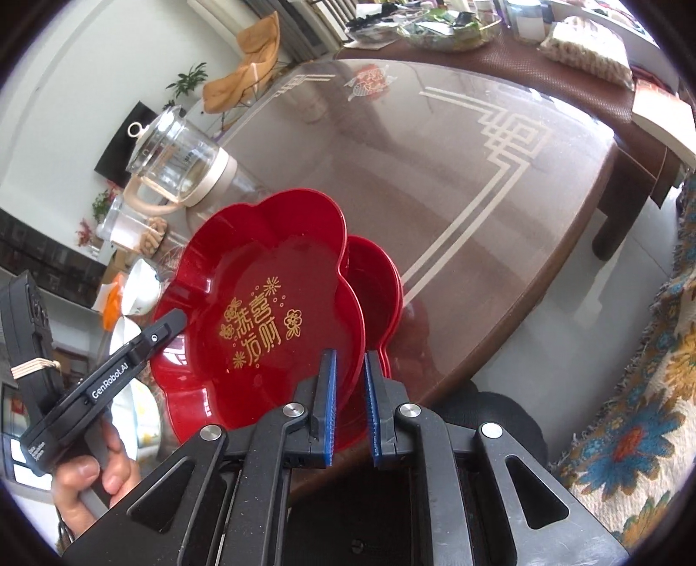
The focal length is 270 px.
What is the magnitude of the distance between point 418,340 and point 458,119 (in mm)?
238

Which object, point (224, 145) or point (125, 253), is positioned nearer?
point (224, 145)

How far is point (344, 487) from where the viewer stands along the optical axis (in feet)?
0.62

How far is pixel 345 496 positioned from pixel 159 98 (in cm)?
315.9

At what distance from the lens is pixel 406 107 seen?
27.7cm

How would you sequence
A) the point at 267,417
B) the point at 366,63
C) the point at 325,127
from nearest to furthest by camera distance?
the point at 267,417 < the point at 325,127 < the point at 366,63

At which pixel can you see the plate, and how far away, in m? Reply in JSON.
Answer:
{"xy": [261, 279], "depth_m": 0.189}

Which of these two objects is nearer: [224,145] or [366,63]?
[366,63]

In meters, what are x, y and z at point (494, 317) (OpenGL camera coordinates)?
(0.104, -0.020, -0.165)

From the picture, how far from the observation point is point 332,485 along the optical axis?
18.9 centimetres

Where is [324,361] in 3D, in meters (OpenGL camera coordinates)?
(-0.008, -0.031, -0.111)

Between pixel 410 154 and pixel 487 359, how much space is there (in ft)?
0.68

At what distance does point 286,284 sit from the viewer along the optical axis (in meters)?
0.18

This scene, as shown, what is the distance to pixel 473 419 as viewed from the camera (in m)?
0.15

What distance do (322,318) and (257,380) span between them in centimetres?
6.4

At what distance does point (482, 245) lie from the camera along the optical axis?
0.18 meters

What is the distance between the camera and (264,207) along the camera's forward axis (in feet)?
0.58

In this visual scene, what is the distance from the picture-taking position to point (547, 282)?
6.26 inches

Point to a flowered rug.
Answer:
[631,414]
